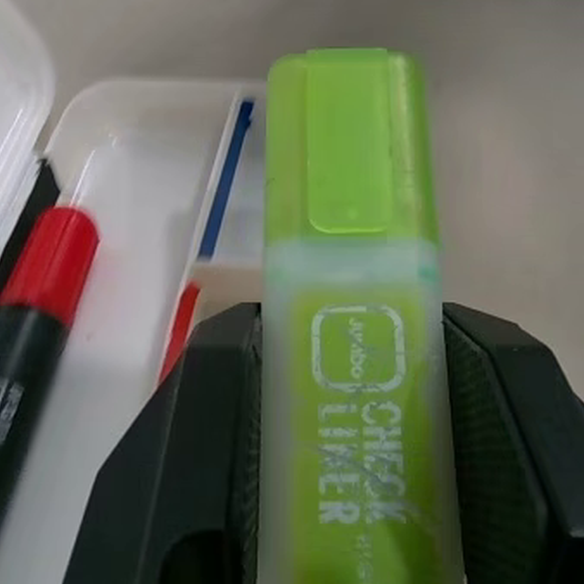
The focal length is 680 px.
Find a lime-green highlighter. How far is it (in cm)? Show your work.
Position in the image: (360, 541)
Edges: (263, 369), (444, 369)
Apparent span = 444 - 263 = 181 px
Actual span ≈ 2.2 cm
Depth = focal length × actual span / apparent span = 680 × 2.2 / 181 = 8.3 cm
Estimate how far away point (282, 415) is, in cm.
8.1
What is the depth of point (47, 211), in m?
0.176
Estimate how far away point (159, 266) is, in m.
0.175
